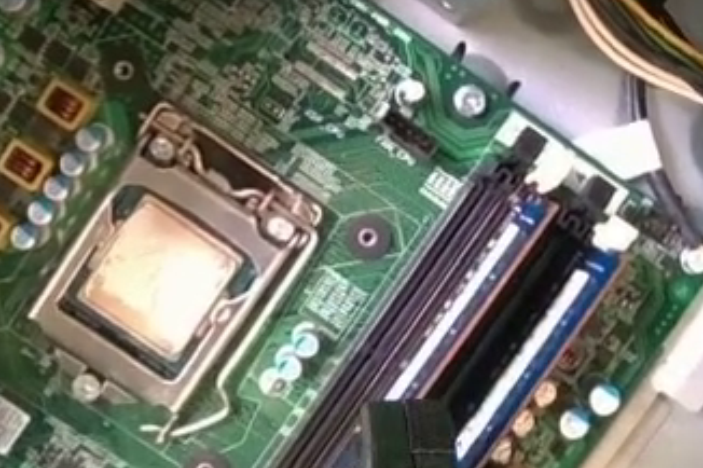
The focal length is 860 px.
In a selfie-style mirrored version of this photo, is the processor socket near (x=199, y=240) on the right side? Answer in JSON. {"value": "yes"}
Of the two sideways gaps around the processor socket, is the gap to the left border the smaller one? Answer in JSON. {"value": "yes"}
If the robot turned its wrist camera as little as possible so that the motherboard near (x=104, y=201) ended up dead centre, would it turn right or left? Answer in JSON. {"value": "left"}
